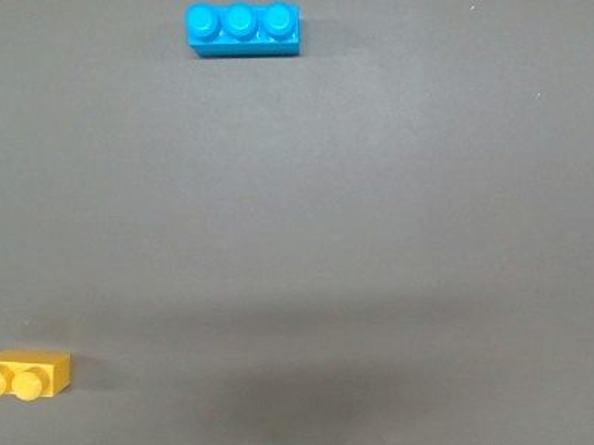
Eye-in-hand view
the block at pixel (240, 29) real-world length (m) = 0.091
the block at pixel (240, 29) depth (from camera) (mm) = 461
